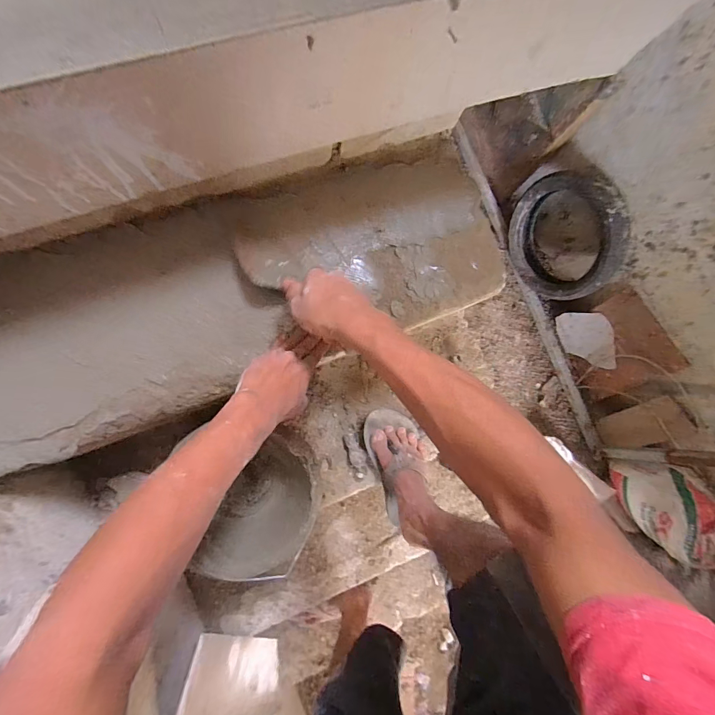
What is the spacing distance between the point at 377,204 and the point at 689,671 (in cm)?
60.2

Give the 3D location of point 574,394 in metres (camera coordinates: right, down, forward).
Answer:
(0.974, 0.167, 1.633)

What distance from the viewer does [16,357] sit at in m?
0.593

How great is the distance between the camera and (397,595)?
122.3 centimetres

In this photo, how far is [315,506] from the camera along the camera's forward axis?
63.3 cm

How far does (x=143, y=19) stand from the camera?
0.323 metres

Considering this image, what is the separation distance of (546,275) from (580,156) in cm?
44.9

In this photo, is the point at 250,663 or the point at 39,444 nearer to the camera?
the point at 39,444

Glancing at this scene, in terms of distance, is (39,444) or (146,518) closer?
(146,518)

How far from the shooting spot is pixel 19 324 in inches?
23.72

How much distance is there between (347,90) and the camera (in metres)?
0.458

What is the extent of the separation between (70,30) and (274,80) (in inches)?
6.90

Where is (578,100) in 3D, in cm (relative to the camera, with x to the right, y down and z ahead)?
(74.7, -86.9, 123.6)

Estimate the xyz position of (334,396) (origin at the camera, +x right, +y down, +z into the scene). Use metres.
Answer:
(-0.051, 0.086, 0.813)

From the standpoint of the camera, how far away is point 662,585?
9.31 inches

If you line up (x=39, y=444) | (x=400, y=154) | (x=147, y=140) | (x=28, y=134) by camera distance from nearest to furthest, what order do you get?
(x=28, y=134), (x=147, y=140), (x=39, y=444), (x=400, y=154)

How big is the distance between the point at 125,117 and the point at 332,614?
4.283 feet

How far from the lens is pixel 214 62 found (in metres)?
0.350

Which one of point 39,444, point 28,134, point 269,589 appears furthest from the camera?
point 269,589

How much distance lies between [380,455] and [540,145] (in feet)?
4.584

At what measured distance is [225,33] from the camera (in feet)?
1.079

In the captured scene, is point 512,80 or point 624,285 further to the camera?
point 624,285

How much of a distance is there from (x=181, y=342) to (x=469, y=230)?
0.478 metres
